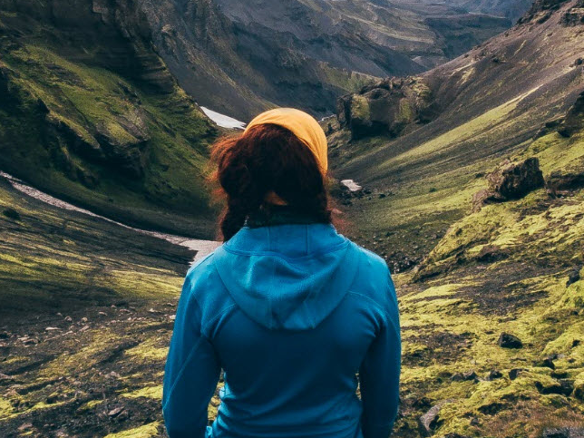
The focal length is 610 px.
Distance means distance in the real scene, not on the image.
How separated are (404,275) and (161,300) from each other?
75.1 ft

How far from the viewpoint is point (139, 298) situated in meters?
59.7

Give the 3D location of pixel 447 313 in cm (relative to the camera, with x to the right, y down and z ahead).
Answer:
(777, 466, 3037)

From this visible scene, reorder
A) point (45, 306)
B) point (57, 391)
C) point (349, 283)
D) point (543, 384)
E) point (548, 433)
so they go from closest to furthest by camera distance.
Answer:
1. point (349, 283)
2. point (548, 433)
3. point (543, 384)
4. point (57, 391)
5. point (45, 306)

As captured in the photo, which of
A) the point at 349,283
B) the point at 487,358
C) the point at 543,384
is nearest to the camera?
the point at 349,283

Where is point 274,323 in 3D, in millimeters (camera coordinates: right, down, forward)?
(-119, 748, 4536)

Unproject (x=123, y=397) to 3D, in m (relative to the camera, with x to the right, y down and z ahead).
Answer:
(-5.82, 6.18, 22.51)

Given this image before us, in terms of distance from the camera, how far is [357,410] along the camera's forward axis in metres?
5.29

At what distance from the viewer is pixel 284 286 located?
4.56 m

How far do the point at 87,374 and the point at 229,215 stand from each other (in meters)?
25.9

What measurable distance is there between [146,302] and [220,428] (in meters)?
54.1

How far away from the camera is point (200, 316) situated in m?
4.82

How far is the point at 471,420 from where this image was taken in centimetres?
1436

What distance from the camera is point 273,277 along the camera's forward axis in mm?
4597

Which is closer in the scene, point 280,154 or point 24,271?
point 280,154

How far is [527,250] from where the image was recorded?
131 feet

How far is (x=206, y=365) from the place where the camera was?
16.3 ft

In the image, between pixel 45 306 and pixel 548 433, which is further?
pixel 45 306

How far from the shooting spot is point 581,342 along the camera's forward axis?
65.5 feet

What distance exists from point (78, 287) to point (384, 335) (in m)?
62.0

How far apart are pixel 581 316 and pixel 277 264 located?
2195 cm

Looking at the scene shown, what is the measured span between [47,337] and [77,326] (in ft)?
16.3

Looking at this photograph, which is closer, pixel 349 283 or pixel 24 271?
pixel 349 283
